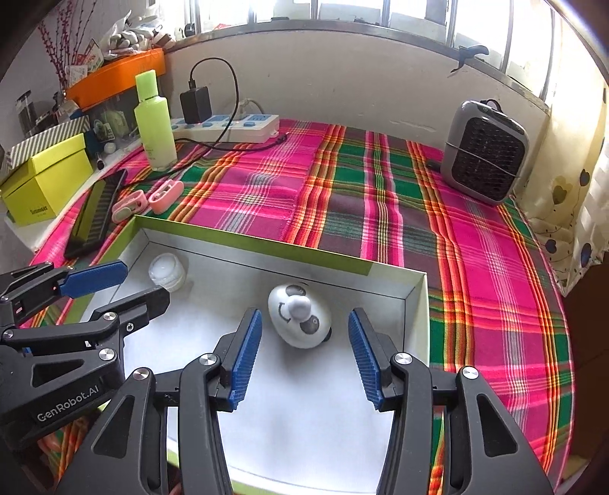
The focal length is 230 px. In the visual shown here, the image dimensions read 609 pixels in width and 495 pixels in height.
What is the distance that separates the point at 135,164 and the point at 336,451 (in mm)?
470

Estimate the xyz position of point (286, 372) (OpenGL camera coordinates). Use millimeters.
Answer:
(-10, -72, -132)

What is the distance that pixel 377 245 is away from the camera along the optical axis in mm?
200

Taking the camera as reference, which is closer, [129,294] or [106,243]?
[129,294]

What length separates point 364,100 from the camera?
397 millimetres

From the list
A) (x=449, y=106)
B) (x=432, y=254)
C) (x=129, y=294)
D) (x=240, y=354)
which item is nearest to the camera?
(x=240, y=354)

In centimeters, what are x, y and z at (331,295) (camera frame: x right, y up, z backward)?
(2.1, -2.9, -16.6)

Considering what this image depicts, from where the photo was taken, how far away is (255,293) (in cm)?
16.6

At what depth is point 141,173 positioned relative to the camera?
286 millimetres

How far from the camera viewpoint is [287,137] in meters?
0.341

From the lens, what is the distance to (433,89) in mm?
330

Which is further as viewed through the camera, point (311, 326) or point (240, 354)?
point (311, 326)

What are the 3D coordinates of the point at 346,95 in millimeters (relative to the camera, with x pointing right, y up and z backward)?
(90, 332, -399)

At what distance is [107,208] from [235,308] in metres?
0.232

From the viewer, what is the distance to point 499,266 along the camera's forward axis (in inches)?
7.39

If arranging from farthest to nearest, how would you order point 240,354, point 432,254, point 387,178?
point 387,178 → point 432,254 → point 240,354

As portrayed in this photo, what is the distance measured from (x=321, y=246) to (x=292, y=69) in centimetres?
42.4

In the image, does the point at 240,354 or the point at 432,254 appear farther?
the point at 432,254

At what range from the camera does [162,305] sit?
0.122m

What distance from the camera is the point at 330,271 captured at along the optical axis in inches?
6.25

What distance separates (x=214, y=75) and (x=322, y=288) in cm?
55.2

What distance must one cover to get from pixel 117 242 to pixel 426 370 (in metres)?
0.226

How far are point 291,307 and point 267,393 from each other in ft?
0.183
